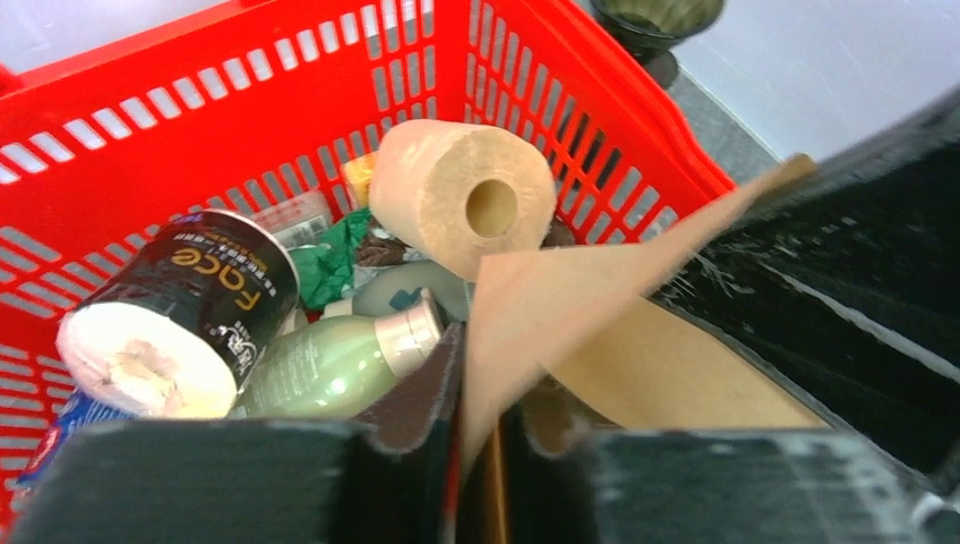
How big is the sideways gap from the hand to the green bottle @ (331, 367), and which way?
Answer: Left 10.6 cm.
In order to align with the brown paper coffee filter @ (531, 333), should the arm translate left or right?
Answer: Right.
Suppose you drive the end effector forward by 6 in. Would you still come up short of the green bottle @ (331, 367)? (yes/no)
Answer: No.
